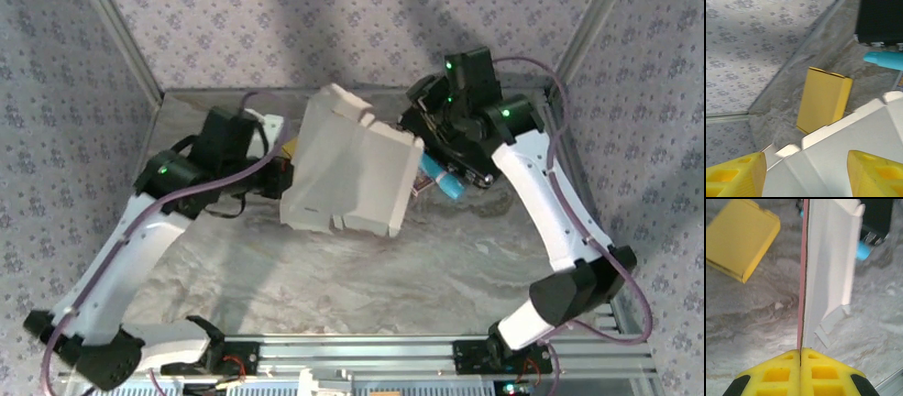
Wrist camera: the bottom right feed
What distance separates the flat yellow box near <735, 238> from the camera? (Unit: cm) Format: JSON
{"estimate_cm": 38.2}

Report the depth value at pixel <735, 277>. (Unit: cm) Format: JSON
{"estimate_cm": 37.6}

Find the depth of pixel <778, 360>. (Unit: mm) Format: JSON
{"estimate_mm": 75}

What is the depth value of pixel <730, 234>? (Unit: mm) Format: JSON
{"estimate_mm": 380}

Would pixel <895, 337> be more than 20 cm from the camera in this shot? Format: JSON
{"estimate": true}

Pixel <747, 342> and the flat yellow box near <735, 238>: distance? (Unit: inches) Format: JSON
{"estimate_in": 9.9}

